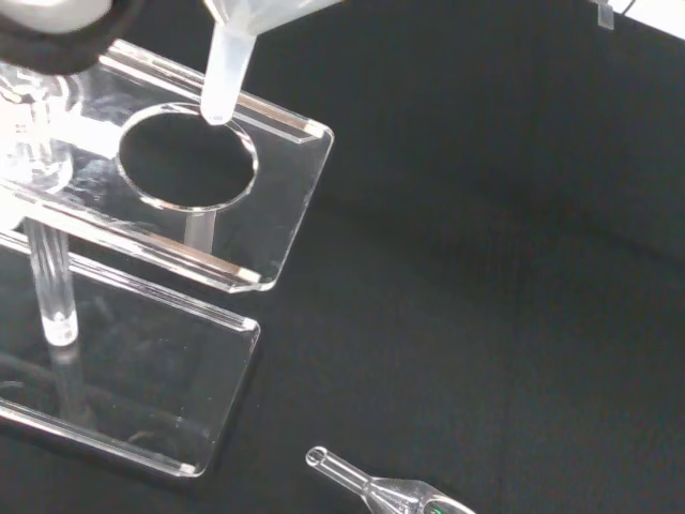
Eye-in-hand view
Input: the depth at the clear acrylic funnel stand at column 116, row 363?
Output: 14.4 inches.
